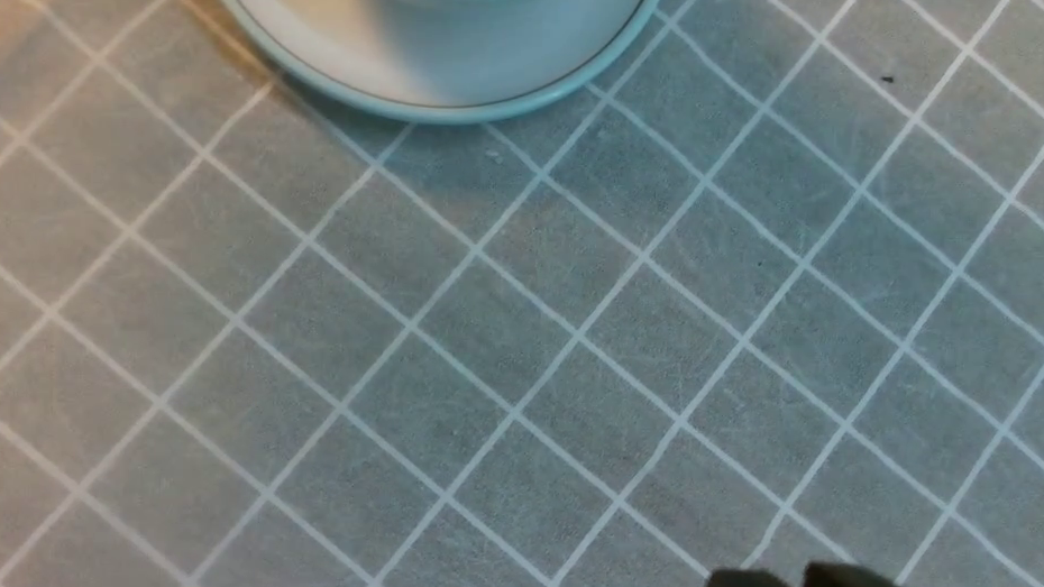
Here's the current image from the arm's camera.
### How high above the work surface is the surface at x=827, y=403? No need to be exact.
0.00 metres.

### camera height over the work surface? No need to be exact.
0.35 metres.

